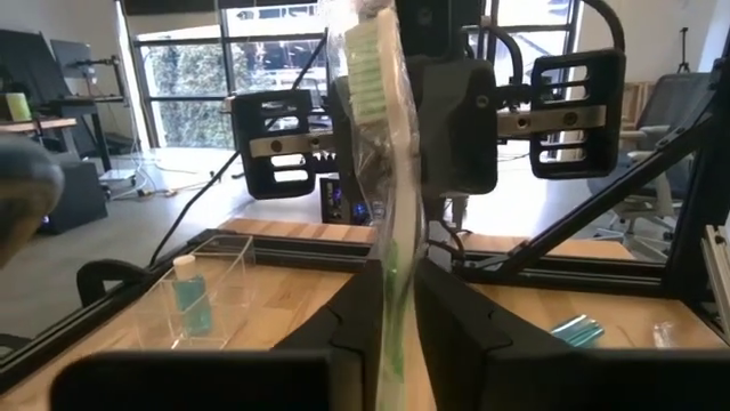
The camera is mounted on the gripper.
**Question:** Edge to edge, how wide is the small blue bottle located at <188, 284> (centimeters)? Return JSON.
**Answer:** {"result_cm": 3.3}

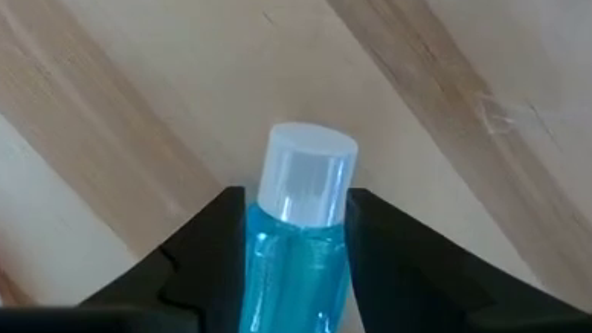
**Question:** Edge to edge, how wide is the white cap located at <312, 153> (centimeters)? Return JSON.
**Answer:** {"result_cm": 2.2}

